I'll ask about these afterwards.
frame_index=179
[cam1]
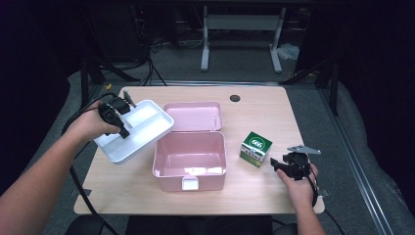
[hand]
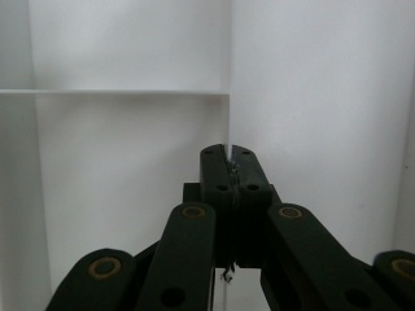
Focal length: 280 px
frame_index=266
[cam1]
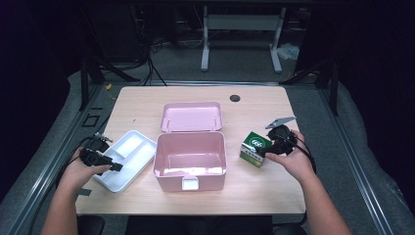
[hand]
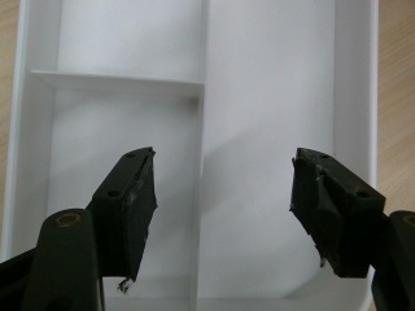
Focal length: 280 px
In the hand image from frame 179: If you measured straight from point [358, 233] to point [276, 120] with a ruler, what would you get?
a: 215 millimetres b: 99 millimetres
b
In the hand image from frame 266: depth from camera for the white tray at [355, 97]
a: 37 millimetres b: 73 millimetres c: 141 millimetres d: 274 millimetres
c
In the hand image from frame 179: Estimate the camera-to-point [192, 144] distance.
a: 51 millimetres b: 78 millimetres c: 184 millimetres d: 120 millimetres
c
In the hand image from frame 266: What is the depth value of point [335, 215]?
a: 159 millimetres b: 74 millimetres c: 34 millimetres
b
